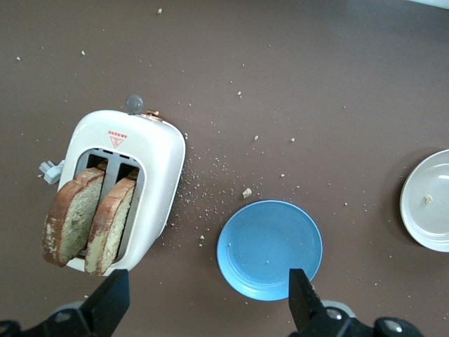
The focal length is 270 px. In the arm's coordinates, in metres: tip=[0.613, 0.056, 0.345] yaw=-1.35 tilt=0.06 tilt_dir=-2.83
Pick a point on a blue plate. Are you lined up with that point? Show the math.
Blue plate: pixel (269, 250)
Spot straight below the gripper: (220, 177)
Gap right in the image ≈ 0.092 m
Gap up in the image ≈ -0.144 m
Image right, in the arm's axes = (cos(yaw), sin(yaw)) = (cos(-1.35), sin(-1.35)) = (0.219, -0.976)
Image up, in the arm's axes = (-sin(yaw), cos(yaw)) = (0.976, 0.219)
Move = gap right × image right + gap up × image up = 0.092 × (0.219, -0.976) + (-0.144) × (0.976, 0.219) = (-0.120, -0.121) m
Goal = tip + move = (0.613, 0.056) + (-0.120, -0.121) = (0.493, -0.065) m
Length of the move = √((-0.120)² + (-0.121)²) = 0.170 m
Lined up (within 0.02 m)? 0.170 ≥ 0.02, so no
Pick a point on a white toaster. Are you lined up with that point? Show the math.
White toaster: pixel (151, 166)
Spot straight below the gripper: (220, 177)
Gap right in the image ≈ -0.085 m
Gap up in the image ≈ 0.044 m
Image right, in the arm's axes = (cos(yaw), sin(yaw)) = (cos(-1.35), sin(-1.35)) = (0.219, -0.976)
Image up, in the arm's axes = (-sin(yaw), cos(yaw)) = (0.976, 0.219)
Move = gap right × image right + gap up × image up = -0.085 × (0.219, -0.976) + 0.044 × (0.976, 0.219) = (0.024, 0.093) m
Goal = tip + move = (0.613, 0.056) + (0.024, 0.093) = (0.637, 0.149) m
Length of the move = √(0.024² + 0.093²) = 0.096 m
Lined up (within 0.02 m)? 0.096 ≥ 0.02, so no
